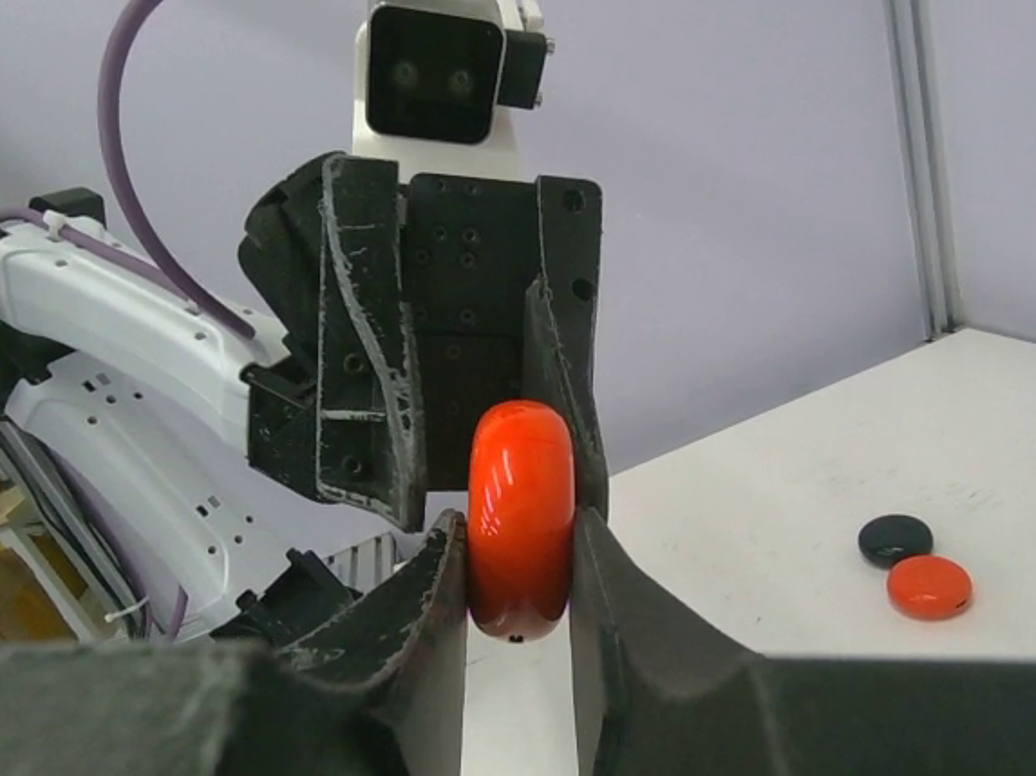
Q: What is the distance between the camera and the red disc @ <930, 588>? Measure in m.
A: From the viewpoint of this photo, the red disc @ <930, 588> is 0.447m away.
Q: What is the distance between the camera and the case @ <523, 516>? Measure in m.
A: From the viewpoint of this photo, the case @ <523, 516> is 0.123m away.
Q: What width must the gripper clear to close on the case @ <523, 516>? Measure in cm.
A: The true width of the case @ <523, 516> is 1.9cm.
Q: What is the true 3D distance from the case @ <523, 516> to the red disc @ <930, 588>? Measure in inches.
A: The 3D distance between the case @ <523, 516> and the red disc @ <930, 588> comes to 16.6in.
